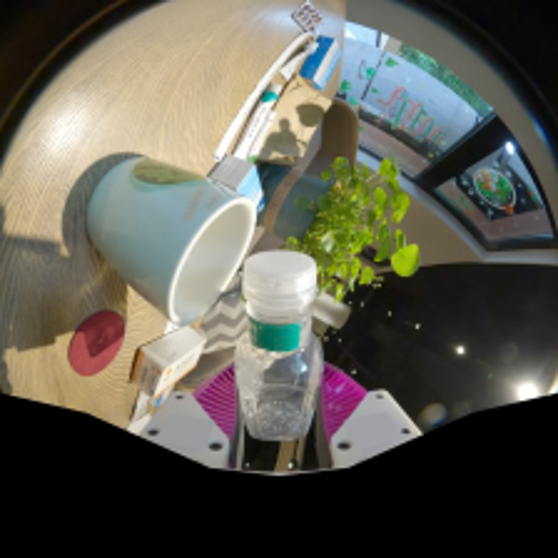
(1) Estimate the real-world distance between point (277, 377) and the large white mug at (170, 230). Answer in cm. Digits only.
Solution: 8.6
(2) What distance is the leafy green plant from the camera at? Answer in cm. Digits only.
Solution: 32.9
(3) What's the camera's distance to point (133, 340)? Answer in cm. Digits only.
Solution: 22.9
